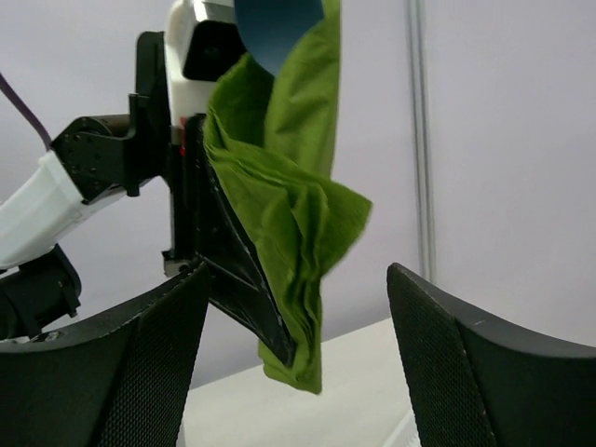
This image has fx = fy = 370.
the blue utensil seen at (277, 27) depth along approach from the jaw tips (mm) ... 64
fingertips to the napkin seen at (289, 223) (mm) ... 28
